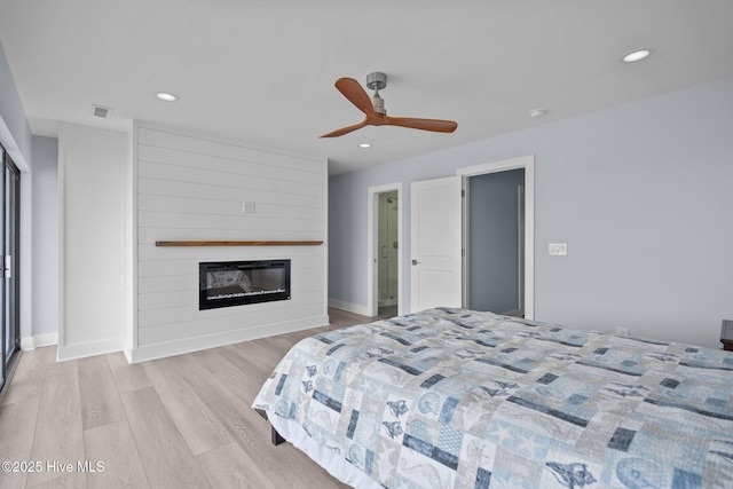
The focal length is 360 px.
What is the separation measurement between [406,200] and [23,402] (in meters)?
4.38

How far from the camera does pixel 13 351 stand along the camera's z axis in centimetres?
367

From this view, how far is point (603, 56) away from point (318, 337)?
8.31ft

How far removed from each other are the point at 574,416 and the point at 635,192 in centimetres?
270

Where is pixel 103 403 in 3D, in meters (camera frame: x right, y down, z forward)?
(-1.97, 1.20, 2.72)

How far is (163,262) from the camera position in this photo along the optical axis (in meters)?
3.82

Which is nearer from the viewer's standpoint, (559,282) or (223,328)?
(559,282)

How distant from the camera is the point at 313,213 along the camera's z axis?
5.09 meters

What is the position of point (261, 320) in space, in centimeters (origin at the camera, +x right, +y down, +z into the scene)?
(-132, 96, 457)

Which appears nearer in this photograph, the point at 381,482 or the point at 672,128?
the point at 381,482

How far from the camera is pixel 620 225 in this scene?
3.22 m

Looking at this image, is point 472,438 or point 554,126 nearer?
point 472,438

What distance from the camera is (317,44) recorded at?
85.6 inches

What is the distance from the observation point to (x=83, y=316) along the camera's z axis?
3.84 meters

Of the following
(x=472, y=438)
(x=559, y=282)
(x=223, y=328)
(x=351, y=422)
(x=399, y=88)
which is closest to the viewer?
(x=472, y=438)

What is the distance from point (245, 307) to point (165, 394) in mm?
1618

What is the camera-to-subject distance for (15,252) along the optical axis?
378 cm

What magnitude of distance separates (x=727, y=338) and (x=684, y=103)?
5.97ft

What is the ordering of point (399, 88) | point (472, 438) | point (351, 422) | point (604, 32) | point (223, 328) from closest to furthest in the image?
point (472, 438)
point (351, 422)
point (604, 32)
point (399, 88)
point (223, 328)

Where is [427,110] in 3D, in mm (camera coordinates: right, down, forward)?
(552, -1208, 3260)

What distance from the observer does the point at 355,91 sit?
218 centimetres

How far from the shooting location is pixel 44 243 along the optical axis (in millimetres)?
4090

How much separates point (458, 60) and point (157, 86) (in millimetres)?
2246
